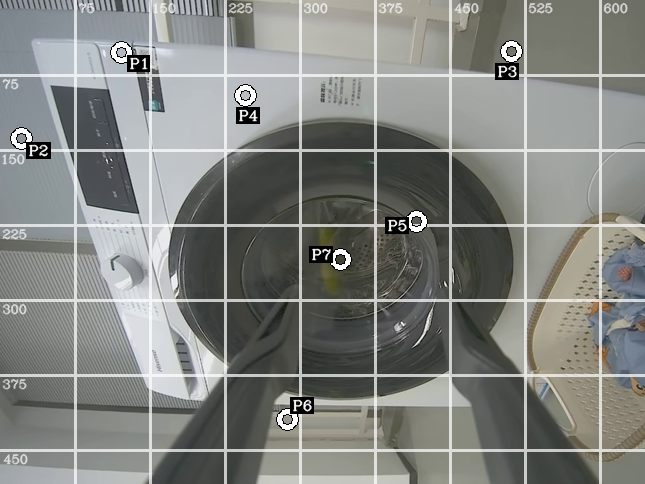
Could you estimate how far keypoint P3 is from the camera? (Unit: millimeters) 848 mm
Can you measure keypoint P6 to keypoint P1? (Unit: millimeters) 1875 mm
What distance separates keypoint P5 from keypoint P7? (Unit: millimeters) 144 mm
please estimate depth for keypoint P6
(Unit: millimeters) 1828 mm
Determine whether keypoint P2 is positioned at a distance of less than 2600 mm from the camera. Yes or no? Yes
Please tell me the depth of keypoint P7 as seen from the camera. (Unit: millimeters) 518 mm
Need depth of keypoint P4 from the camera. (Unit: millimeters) 375 mm
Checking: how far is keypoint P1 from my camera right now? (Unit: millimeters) 359 mm
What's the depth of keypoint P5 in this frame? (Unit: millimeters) 426 mm
